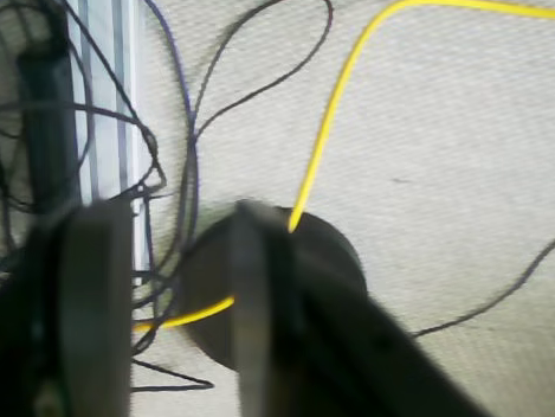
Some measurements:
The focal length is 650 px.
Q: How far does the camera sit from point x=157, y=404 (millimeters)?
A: 837 mm
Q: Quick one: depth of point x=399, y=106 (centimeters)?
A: 65.7 cm
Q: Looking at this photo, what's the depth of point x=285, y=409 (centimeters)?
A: 8.8 cm
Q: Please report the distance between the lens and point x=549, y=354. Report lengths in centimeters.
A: 79.5 cm
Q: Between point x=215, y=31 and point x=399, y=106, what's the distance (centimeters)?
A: 18.8 cm
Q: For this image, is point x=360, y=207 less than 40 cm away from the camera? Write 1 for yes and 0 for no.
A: 0
